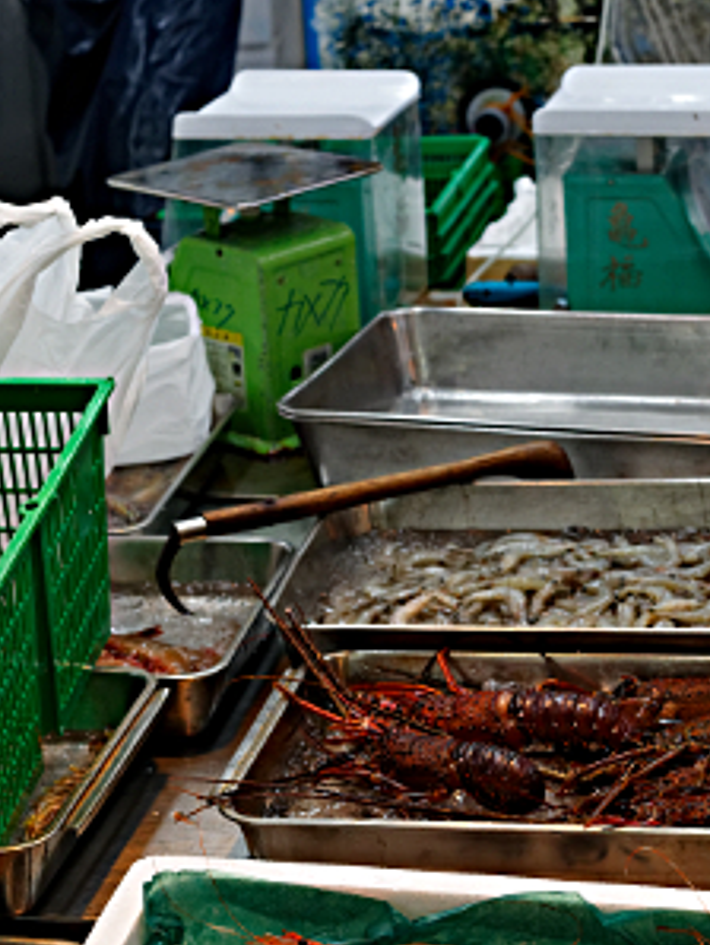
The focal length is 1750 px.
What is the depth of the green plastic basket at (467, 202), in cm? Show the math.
Edges: (451, 135), (459, 286)
True span ≈ 35.2 cm
Span in pixels = √((459 − 451)² + (286 − 135)²) = 151 px
Distance from the camera = focal length × true span ÷ span in pixels = 1750 × 35.2 ÷ 151 = 407.9 cm
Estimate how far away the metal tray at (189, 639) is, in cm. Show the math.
Edges: (196, 541), (196, 736)
True span ≈ 26.9 cm
Span in pixels = 736 − 541 = 195 px
Distance from the camera = focal length × true span ÷ span in pixels = 1750 × 26.9 ÷ 195 = 241.4 cm
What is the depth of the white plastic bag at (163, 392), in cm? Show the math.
Edges: (186, 294), (133, 465)
True span ≈ 27.7 cm
Span in pixels = √((186 − 133)² + (465 − 294)²) = 179 px
Distance from the camera = focal length × true span ÷ span in pixels = 1750 × 27.7 ÷ 179 = 270.8 cm
